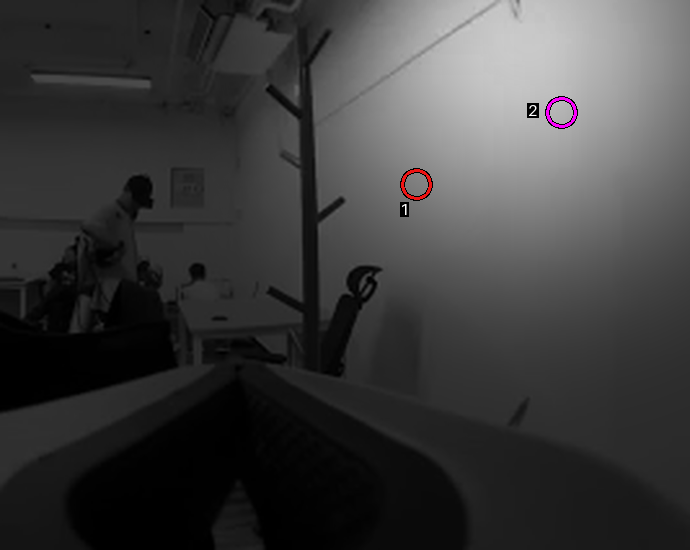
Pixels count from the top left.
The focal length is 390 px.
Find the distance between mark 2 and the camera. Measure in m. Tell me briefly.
The estimated depth of mark 2 from the camera is 1.22 m.
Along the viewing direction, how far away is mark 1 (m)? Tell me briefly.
The distance between the lens and mark 1 is 1.92 m.
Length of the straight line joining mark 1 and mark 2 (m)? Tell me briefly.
The distance of mark 1 from mark 2 is about 0.81 m.
